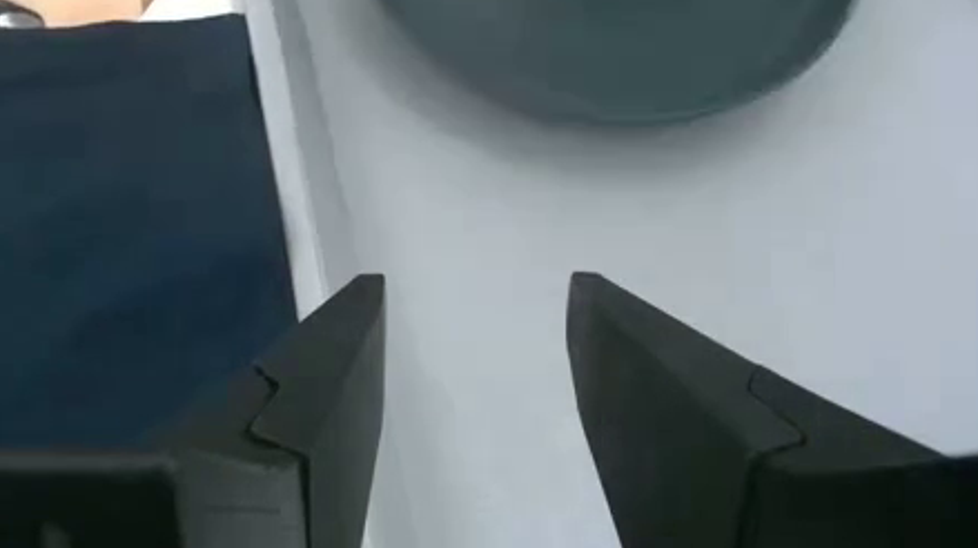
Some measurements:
Centering the tool tip on the tray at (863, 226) calls for a sideways translation of 5.8 inches right.
The remaining forward travel before the fingers are even with the tray is 5.3 inches.
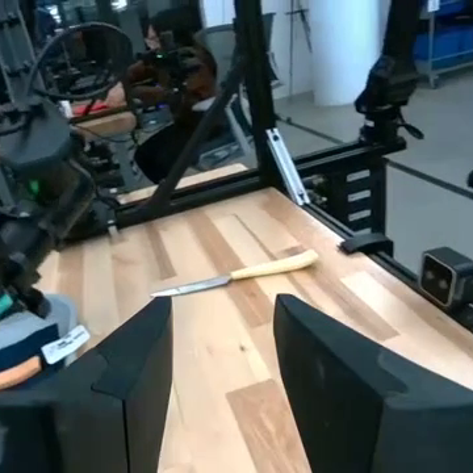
Centering the tool tip on the small tag at (67, 346) calls for a sideways translation of 5.5 inches left.
The remaining forward travel before the fingers are even with the knife is 15.9 inches.
